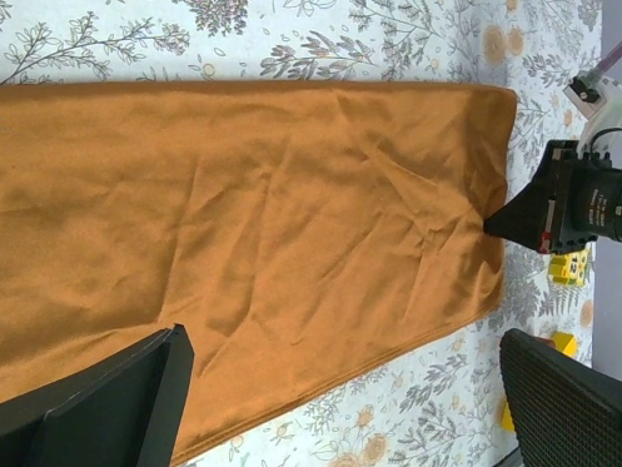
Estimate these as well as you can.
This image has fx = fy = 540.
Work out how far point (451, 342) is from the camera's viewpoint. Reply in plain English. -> Seen from the camera, point (451, 342) lies at a depth of 53.3 centimetres.
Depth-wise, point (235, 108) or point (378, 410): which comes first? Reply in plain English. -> Comparing point (235, 108) with point (378, 410), the nearer to the camera is point (235, 108).
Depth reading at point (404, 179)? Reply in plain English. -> Point (404, 179) appears at a camera distance of 46.6 centimetres.
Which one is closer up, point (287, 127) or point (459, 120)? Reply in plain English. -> Looking at point (287, 127) and point (459, 120), the camera sits closer to point (287, 127).
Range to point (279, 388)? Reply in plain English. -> Along the camera's viewing axis, point (279, 388) is 39.8 centimetres out.
